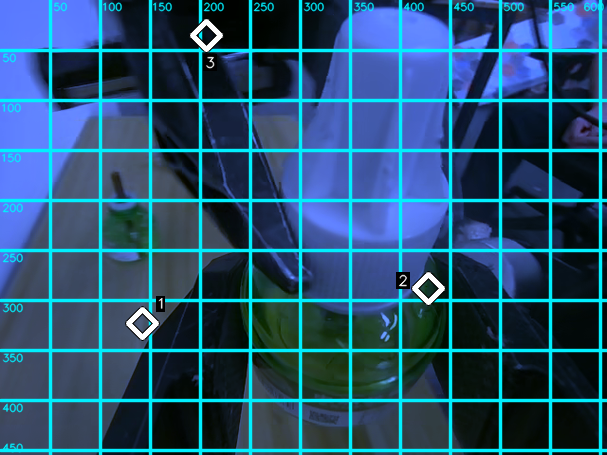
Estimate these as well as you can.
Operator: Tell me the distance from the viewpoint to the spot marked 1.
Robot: 27.3cm
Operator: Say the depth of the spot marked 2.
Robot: 7.3cm
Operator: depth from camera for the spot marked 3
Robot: 7.3cm
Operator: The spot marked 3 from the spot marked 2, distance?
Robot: 6.5cm
